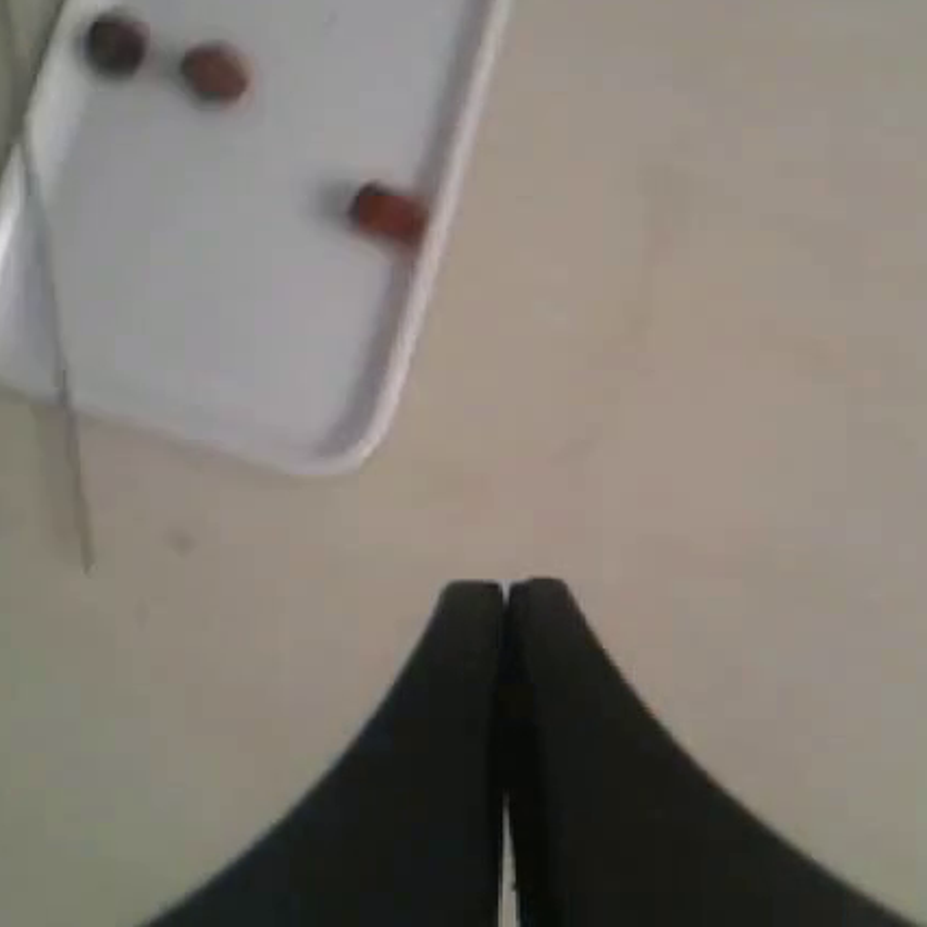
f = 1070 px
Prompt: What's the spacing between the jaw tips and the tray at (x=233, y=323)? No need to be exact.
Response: About 32 cm

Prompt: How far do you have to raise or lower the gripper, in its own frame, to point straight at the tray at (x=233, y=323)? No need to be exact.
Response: Down: 6 cm

